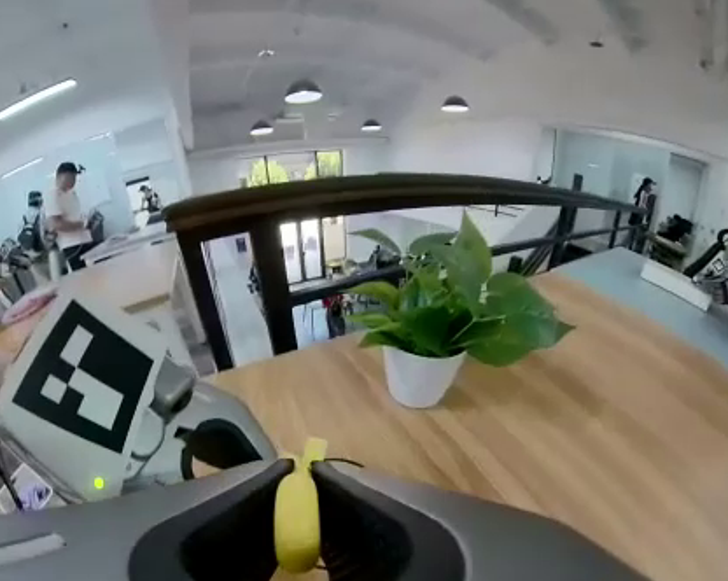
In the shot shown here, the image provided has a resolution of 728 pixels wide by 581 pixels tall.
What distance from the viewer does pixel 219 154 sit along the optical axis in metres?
5.543

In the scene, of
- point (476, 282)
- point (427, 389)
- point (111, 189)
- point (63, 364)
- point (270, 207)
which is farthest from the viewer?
point (111, 189)

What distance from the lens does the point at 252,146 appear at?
582.6 centimetres

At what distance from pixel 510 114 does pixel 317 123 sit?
14.306ft

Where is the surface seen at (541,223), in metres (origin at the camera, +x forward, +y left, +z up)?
(4.139, -2.910, 1.138)

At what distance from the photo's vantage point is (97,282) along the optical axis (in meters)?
0.822

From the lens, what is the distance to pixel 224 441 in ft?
0.538

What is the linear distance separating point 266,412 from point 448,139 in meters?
7.402

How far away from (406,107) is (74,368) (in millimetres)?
8151

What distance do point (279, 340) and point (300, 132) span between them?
23.393 ft

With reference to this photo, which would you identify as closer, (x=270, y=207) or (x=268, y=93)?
(x=270, y=207)

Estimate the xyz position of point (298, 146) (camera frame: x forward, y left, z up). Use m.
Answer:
(6.354, 1.527, 3.736)

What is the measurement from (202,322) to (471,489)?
1.815ft

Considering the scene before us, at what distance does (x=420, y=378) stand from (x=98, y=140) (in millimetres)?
5636

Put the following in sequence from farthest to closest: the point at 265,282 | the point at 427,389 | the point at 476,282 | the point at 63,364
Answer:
the point at 265,282, the point at 427,389, the point at 476,282, the point at 63,364

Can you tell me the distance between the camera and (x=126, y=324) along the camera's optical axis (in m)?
0.101

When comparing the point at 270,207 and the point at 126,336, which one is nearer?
the point at 126,336

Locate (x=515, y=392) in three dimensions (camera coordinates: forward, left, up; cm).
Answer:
(37.1, -23.4, -14.5)

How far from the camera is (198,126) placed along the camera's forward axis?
489.7 centimetres

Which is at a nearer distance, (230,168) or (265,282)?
(265,282)

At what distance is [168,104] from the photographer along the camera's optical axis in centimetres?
324.0

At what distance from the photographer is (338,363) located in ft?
1.383

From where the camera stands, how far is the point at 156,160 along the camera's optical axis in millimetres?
3691
